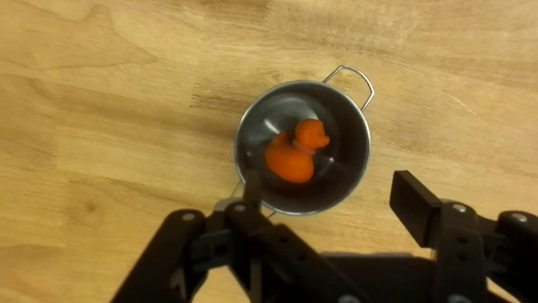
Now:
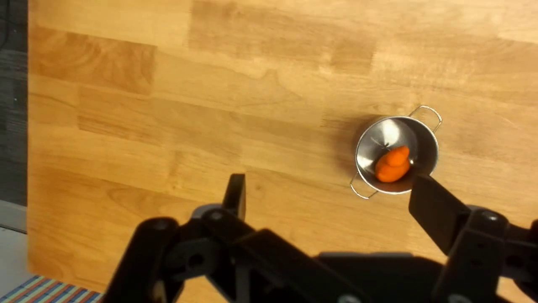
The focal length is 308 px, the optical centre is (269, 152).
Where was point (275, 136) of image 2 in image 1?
[115, 123]
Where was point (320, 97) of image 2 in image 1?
[187, 57]
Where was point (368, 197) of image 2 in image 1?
hidden
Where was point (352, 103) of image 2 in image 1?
[238, 69]
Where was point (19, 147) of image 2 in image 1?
out of view
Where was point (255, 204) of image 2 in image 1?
[88, 235]
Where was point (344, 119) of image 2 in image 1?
[227, 95]
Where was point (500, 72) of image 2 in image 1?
[451, 29]
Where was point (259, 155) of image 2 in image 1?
[88, 155]
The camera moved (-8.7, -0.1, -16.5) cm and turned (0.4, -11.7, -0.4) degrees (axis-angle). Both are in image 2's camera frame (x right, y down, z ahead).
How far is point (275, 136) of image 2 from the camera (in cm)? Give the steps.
Match in image 1: (115, 123)
Lens distortion: small
With the camera's turn undone = (115, 123) rotated by (-0.4, 11.7, 0.4) degrees = (187, 126)
Parallax in x = 187 - 275 = -88 px
Pixels from centre = 187 - 269 = -82 px
Depth = (focal length × move right - pixels from centre × move ahead) / parallax = (308 × (-8.7) - (-82) × (-16.5)) / (-88) = (-2679.6 - 1353) / (-88) = -4032.6 / (-88) = 45.8 cm
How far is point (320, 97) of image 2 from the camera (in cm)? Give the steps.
Match in image 1: (187, 57)
Lens distortion: small
With the camera's turn undone = (187, 57) rotated by (-0.4, 11.7, 0.4) degrees = (252, 62)
Parallax in x = 252 - 320 = -68 px
Pixels from centre = 252 - 269 = -17 px
Depth = (focal length × move right - pixels from centre × move ahead) / parallax = (308 × (-8.7) - (-17) × (-16.5)) / (-68) = (-2679.6 - 280.5) / (-68) = -2960.1 / (-68) = 43.5 cm
